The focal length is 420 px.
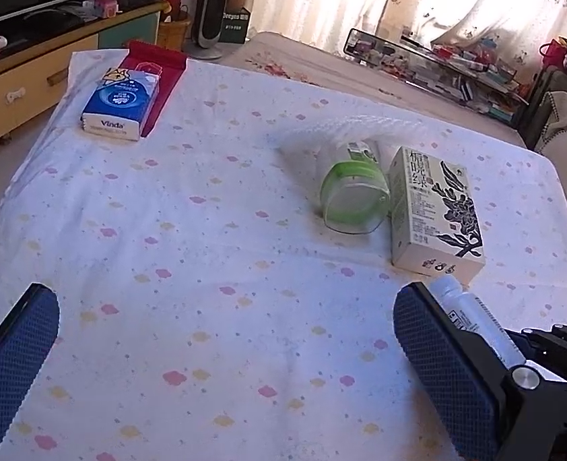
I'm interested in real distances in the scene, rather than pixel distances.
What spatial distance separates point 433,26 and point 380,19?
1.267 feet

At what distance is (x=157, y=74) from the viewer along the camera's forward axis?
1.306 feet

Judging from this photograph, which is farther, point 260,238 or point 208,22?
point 208,22

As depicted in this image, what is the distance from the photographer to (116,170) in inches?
11.97

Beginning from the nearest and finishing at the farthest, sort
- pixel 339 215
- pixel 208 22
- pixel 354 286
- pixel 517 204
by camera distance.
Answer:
pixel 354 286 < pixel 339 215 < pixel 517 204 < pixel 208 22

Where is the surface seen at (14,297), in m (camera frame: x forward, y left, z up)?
(0.201, 0.152, -0.044)

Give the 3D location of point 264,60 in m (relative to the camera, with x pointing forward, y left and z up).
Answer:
(1.988, 0.083, 0.858)

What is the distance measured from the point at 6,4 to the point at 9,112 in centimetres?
51.1

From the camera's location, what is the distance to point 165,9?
74.45 inches

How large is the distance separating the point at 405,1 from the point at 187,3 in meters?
1.47

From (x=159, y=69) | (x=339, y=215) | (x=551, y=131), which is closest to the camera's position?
(x=339, y=215)

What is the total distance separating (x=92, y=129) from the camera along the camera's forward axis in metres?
0.33

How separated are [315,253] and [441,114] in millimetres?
2084

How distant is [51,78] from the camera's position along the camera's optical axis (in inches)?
50.05

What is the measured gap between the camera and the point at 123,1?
1.59m

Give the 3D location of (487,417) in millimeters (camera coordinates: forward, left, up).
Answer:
(69, -41, -37)

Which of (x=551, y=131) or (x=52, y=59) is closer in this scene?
(x=52, y=59)

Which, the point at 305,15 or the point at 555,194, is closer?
the point at 555,194

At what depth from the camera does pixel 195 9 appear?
2169 millimetres

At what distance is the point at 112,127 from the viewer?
32.4cm

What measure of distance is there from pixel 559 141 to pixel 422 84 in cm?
94.3

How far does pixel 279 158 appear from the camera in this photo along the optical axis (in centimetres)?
37.6

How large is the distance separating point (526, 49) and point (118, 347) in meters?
3.07
